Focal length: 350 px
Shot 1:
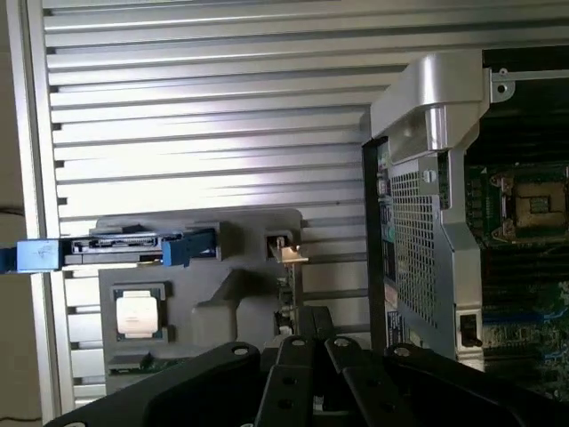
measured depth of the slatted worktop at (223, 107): 374 mm
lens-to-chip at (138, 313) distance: 358 mm
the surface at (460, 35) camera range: 369 mm
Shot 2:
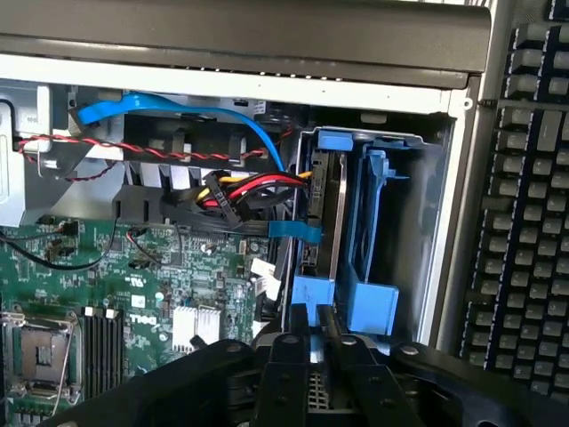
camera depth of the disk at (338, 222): 184 mm
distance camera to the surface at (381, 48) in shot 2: 147 mm
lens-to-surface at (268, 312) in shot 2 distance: 278 mm
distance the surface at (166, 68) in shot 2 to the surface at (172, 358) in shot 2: 287 mm
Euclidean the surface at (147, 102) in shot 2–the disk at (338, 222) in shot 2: 111 mm
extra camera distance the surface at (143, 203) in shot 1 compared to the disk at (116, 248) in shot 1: 154 mm
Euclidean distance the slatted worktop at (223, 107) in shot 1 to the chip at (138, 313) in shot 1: 234 mm
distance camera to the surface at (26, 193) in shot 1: 376 mm
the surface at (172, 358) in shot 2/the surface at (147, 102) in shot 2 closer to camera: the surface at (147, 102) in shot 2
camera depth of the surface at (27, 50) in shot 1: 375 mm
